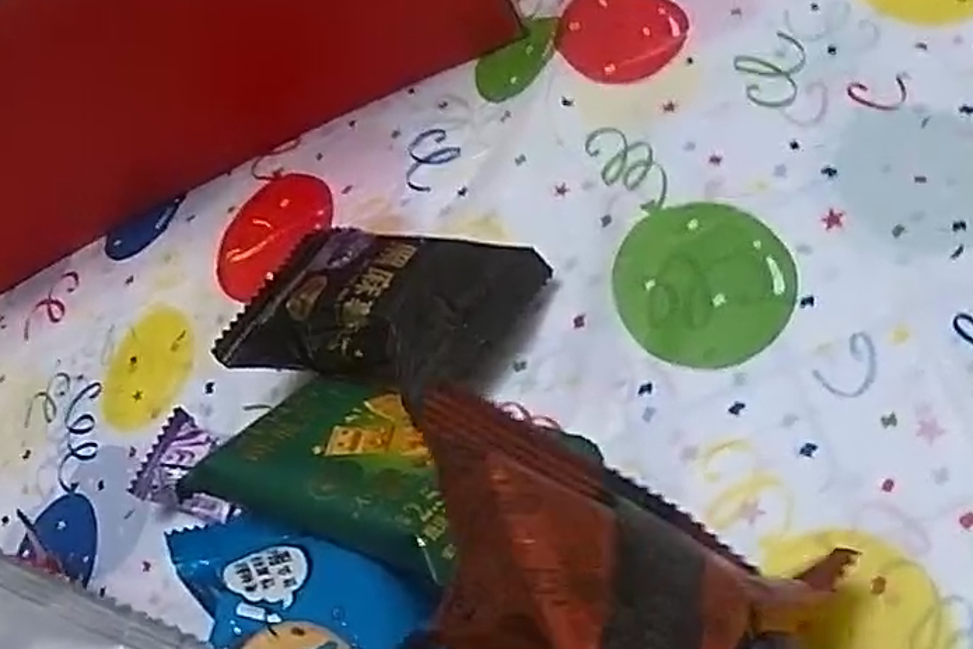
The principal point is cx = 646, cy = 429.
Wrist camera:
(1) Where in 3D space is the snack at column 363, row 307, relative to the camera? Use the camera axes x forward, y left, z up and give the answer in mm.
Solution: (235, 55, 24)
